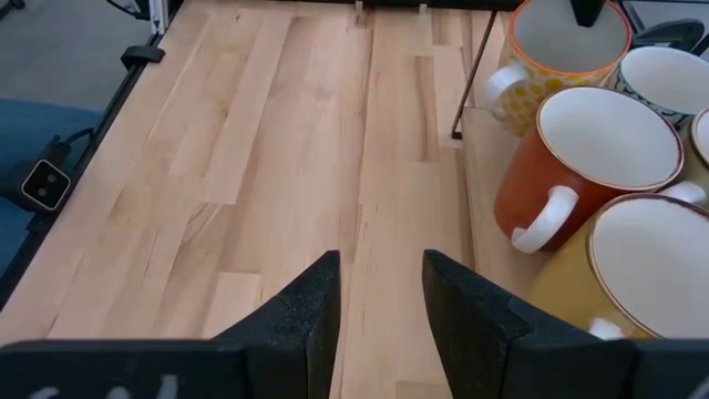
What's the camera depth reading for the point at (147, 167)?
433 mm
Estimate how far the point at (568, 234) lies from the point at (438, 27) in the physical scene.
441 mm
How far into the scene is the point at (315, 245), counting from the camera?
380 mm
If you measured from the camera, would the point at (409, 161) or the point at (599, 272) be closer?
the point at (599, 272)
